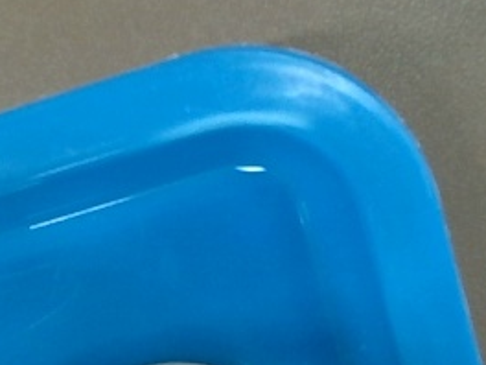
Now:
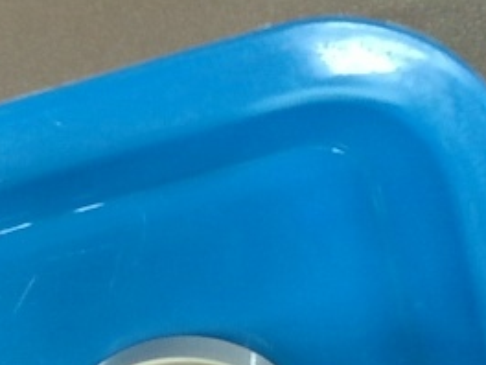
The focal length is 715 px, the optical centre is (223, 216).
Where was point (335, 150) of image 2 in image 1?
[260, 168]
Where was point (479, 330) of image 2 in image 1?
[393, 342]
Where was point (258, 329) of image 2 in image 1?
[194, 342]
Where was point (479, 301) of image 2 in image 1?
[390, 314]
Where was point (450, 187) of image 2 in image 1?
[357, 206]
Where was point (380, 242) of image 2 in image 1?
[307, 256]
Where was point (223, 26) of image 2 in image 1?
[149, 51]
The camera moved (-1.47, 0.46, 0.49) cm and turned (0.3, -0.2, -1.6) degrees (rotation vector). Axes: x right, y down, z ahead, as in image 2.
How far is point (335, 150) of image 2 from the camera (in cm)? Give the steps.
Match in image 1: (260, 168)
Lens distortion: small
With the camera's turn undone = (260, 168) rotated by (-0.3, 0.2, 1.6) degrees = (264, 173)
Parallax in x = 264 − 335 = -71 px
Pixels from centre = 264 − 223 = 41 px
Depth = (focal length × move right − pixels from centre × move ahead) ÷ parallax = (715 × (-1.47) − 41 × 0.49) ÷ (-71) = (-1051.05 − 20.09) ÷ (-71) = -1071.14 ÷ (-71) = 15.1 cm
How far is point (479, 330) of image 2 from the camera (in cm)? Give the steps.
Match in image 1: (393, 342)
Lens distortion: small
With the camera's turn undone = (393, 342) rotated by (-0.3, 0.2, 1.6) degrees = (392, 351)
Parallax in x = 392 − 479 = -87 px
Pixels from centre = 392 − 223 = 169 px
Depth = (focal length × move right − pixels from centre × move ahead) ÷ parallax = (715 × (-1.47) − 169 × 0.49) ÷ (-87) = (-1051.05 − 82.81) ÷ (-87) = -1133.86 ÷ (-87) = 13.0 cm
